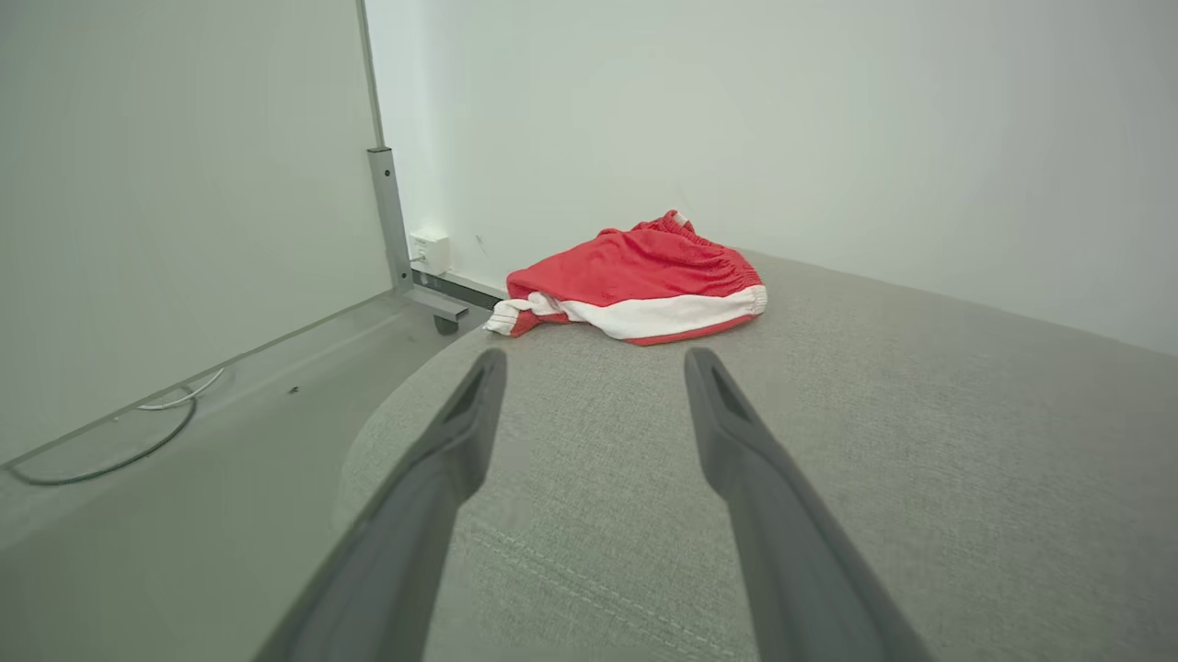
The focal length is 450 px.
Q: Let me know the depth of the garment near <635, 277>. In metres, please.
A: 0.388
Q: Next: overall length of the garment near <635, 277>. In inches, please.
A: 9.0
